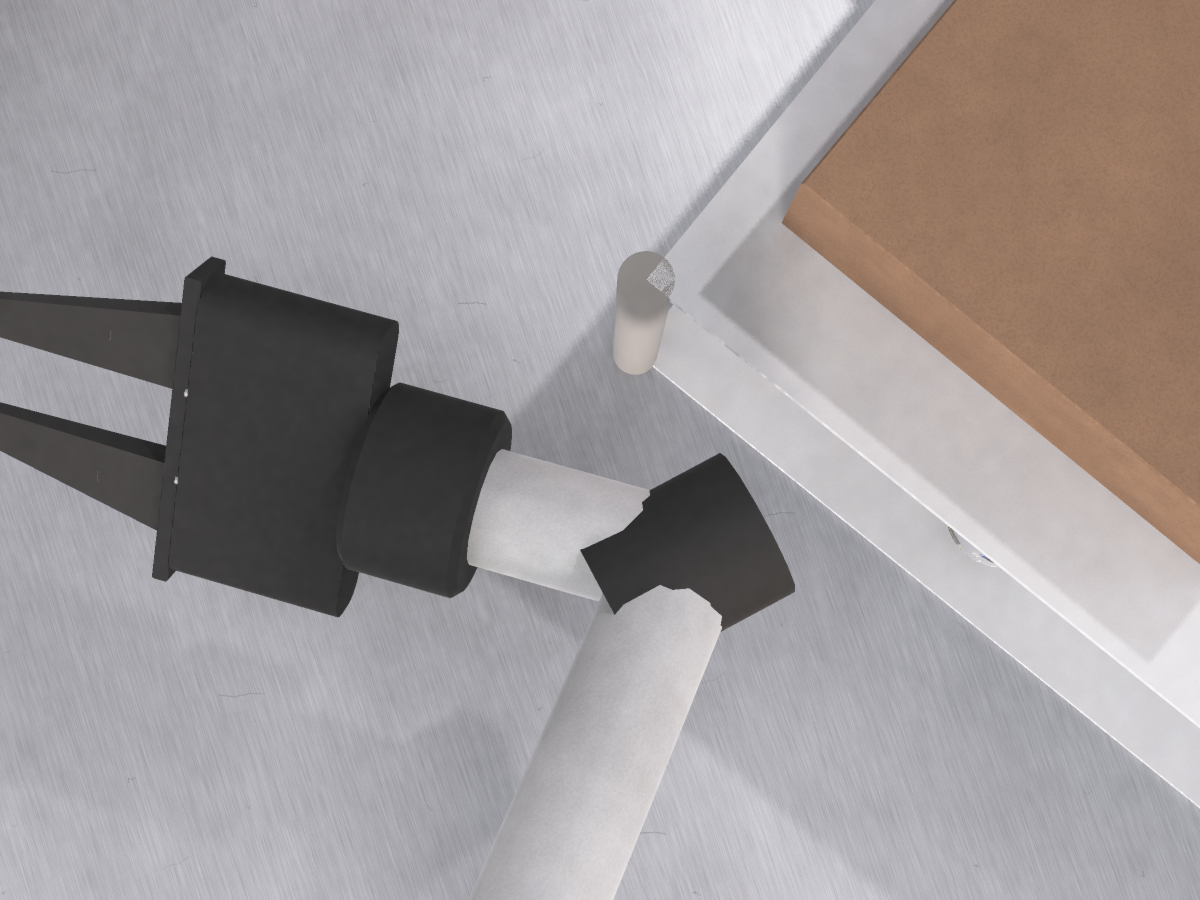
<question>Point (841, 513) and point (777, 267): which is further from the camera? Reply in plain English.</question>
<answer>Point (841, 513) is further.</answer>
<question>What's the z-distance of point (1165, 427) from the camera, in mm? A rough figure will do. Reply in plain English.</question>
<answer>Somewhere near 598 millimetres.</answer>
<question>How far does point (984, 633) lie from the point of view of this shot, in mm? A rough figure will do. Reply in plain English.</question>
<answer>Roughly 852 millimetres from the viewpoint.</answer>
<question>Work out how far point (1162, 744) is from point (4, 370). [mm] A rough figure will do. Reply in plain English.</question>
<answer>It comes to 564 millimetres.</answer>
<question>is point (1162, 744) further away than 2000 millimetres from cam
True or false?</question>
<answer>false</answer>
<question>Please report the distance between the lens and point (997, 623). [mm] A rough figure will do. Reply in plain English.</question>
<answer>It's roughly 850 millimetres from the lens.</answer>
